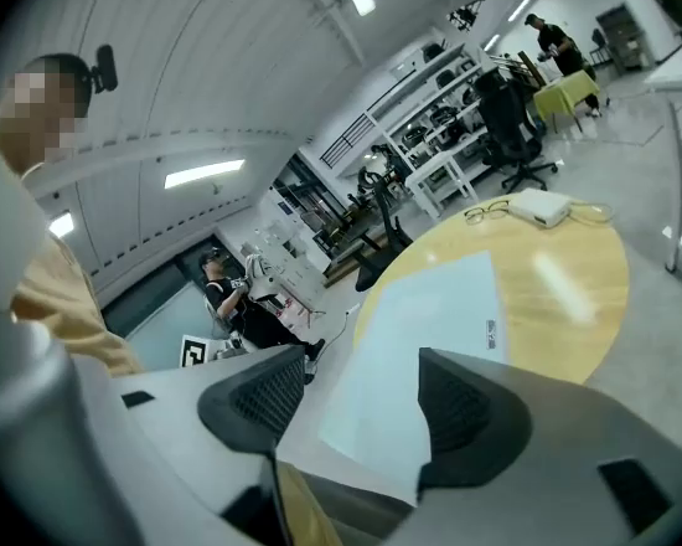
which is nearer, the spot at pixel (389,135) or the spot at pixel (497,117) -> the spot at pixel (497,117)
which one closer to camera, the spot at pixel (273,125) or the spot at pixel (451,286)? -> the spot at pixel (451,286)
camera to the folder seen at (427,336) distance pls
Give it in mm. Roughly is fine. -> about 237 mm
